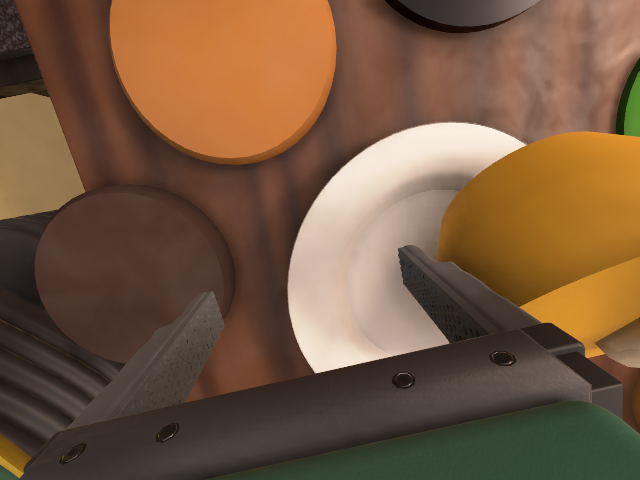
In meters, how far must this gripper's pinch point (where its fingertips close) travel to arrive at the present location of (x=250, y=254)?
0.106

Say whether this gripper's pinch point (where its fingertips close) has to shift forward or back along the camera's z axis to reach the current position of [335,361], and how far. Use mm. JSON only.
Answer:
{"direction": "forward", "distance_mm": 76}

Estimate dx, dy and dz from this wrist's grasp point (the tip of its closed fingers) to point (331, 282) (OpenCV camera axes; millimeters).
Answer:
(16, 6, 63)

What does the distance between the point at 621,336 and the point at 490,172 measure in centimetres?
10.4

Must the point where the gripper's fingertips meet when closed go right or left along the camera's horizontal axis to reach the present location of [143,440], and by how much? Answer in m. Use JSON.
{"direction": "left", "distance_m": 0.030}

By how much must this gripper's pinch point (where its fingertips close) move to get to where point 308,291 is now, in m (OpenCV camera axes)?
(-0.003, 0.013, 0.060)

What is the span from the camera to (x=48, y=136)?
959 millimetres

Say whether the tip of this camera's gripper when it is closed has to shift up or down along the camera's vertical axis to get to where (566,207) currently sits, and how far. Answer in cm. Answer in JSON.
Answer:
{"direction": "up", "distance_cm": 4.2}

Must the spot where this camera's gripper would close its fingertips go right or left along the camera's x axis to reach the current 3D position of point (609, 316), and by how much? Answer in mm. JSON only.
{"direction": "right", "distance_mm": 134}

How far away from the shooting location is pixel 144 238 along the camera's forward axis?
0.798ft

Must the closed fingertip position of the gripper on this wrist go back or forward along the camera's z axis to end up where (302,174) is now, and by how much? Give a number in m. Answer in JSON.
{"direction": "forward", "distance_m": 0.074}

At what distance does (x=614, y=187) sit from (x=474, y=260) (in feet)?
0.200

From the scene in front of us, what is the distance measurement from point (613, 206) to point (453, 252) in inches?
2.70

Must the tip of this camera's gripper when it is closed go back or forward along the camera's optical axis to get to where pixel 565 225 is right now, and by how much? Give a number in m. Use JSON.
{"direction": "back", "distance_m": 0.055}

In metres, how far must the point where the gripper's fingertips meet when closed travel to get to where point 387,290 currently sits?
0.106

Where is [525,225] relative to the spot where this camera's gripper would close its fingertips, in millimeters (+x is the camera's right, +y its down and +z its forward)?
(100, -35, -44)

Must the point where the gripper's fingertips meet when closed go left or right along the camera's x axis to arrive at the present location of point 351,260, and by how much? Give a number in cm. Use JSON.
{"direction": "right", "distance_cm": 3.3}

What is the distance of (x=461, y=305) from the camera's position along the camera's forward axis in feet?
0.347

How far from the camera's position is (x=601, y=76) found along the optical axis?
24.7 cm

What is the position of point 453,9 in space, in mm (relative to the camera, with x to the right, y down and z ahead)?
(96, -165, 220)
